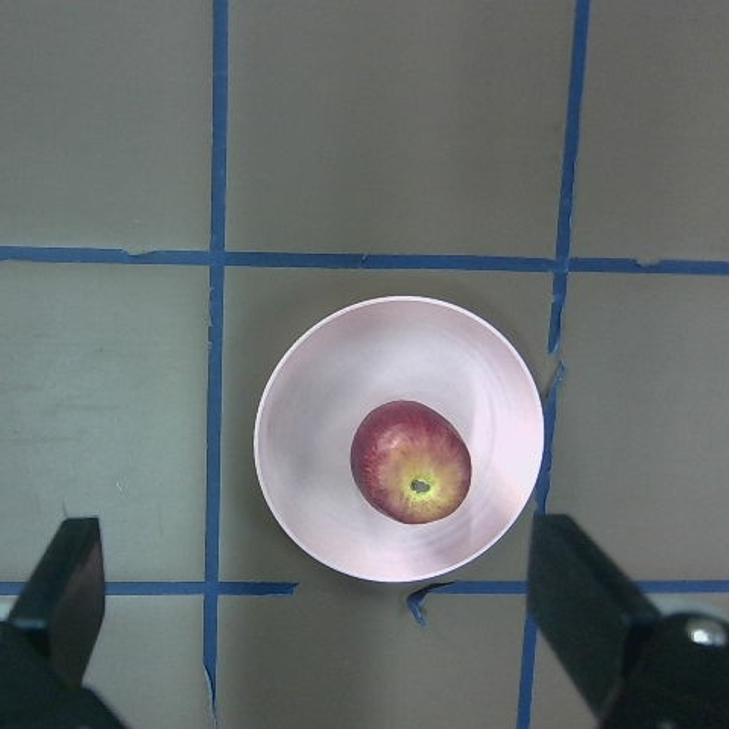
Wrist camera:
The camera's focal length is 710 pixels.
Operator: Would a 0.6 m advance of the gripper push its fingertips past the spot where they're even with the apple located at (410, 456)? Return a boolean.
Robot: True
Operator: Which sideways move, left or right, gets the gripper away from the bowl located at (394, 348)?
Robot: Left.
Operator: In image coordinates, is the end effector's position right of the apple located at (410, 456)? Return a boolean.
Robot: False
